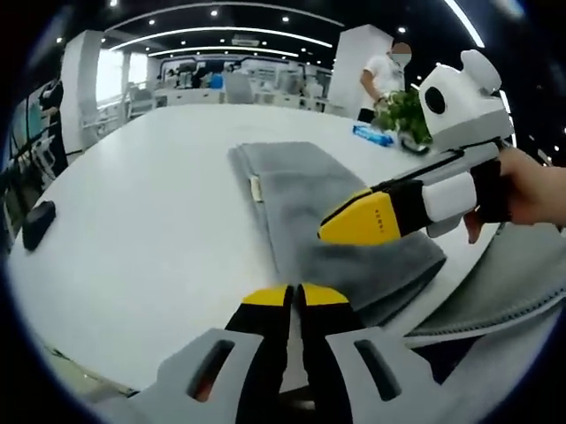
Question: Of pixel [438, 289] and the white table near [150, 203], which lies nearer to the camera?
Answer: pixel [438, 289]

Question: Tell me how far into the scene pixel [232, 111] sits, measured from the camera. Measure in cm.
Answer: 69.1 cm

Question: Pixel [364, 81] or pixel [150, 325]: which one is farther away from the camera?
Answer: pixel [364, 81]

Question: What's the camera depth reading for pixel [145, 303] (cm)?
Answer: 9.3 cm

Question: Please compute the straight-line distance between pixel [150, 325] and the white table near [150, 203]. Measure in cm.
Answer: 14.7 cm

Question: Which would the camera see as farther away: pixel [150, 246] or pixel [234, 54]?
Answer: pixel [234, 54]

